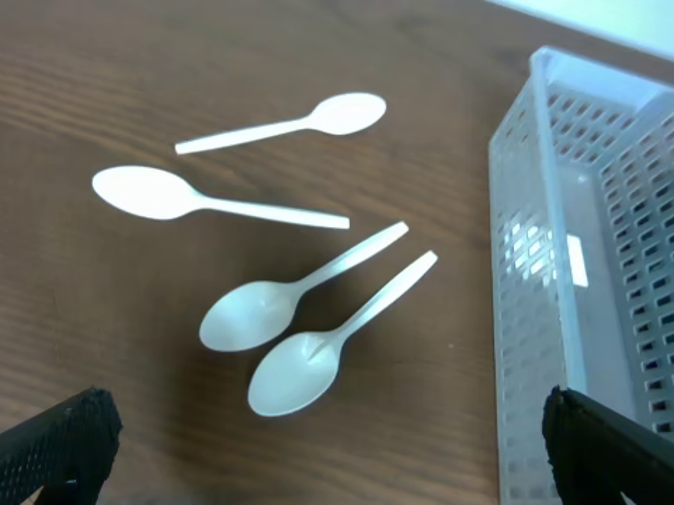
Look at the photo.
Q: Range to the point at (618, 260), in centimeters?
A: Approximately 35.8 cm.
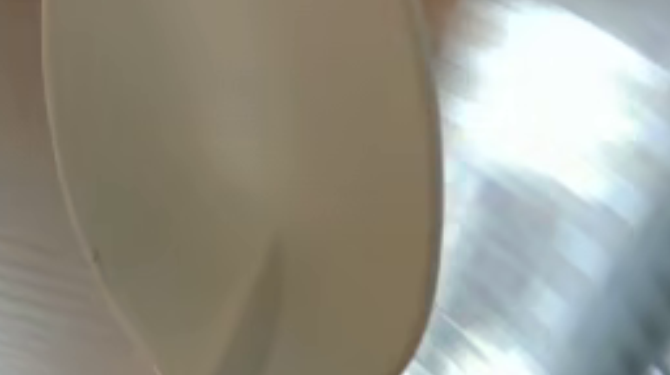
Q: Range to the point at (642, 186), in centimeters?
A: Approximately 29.5 cm.
